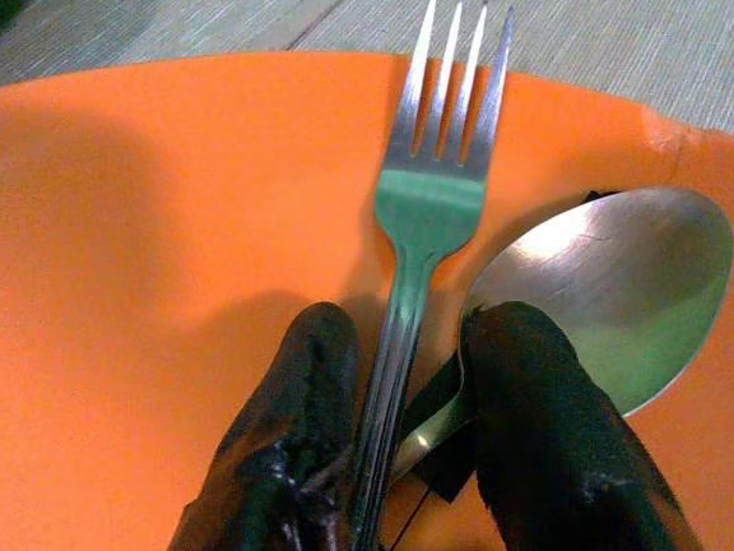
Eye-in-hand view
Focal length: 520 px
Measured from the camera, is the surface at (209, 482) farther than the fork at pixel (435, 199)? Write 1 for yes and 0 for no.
0
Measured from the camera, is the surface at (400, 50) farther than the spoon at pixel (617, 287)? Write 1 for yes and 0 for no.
1
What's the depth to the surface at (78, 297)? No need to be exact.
Around 11 cm.
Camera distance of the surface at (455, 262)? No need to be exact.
The camera is 11 cm from the surface at (455, 262).
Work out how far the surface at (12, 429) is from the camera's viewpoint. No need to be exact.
The depth is 10 cm.
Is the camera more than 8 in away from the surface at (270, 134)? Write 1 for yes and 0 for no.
0
